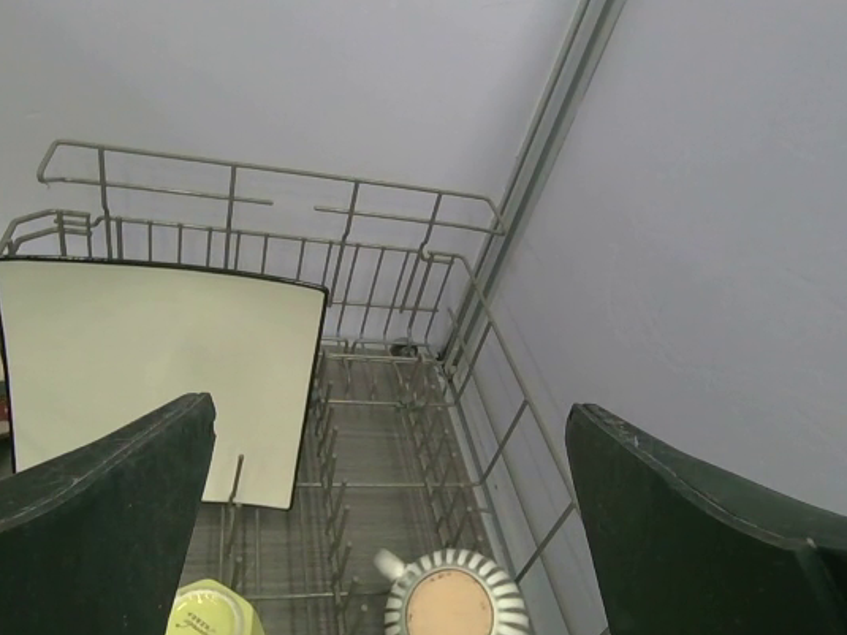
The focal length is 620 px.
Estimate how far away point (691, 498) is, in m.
0.085
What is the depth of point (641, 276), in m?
0.527
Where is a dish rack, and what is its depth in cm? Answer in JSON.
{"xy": [418, 464], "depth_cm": 65.6}
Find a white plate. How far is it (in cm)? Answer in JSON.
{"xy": [105, 339], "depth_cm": 42.2}
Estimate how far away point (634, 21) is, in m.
0.575
